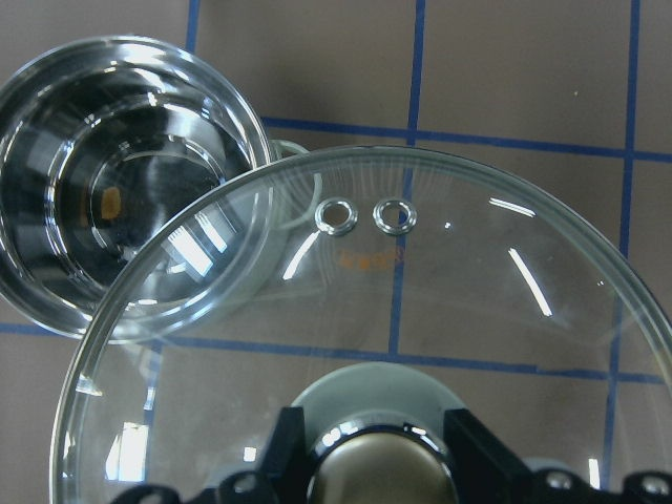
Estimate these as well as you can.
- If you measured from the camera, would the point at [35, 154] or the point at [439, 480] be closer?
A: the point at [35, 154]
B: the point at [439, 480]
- B
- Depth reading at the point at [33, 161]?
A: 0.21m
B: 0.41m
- B
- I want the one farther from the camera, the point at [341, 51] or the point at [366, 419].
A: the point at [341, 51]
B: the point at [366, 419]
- A
